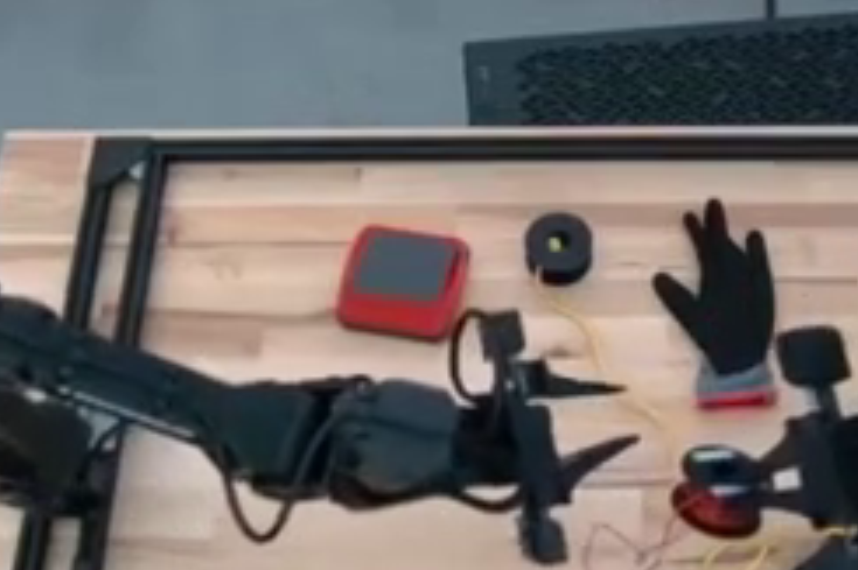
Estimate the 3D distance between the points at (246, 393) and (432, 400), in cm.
13.4
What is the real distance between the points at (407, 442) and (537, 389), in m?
0.140
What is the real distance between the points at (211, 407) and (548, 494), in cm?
23.7
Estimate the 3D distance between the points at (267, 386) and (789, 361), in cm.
34.7
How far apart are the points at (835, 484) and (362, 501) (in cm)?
31.4
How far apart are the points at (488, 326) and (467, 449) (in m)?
0.088
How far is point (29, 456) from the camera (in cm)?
87.6
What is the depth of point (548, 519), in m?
0.778
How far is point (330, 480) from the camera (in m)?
0.720
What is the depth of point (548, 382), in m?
0.786
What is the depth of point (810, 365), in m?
0.729
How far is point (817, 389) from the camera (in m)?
0.749
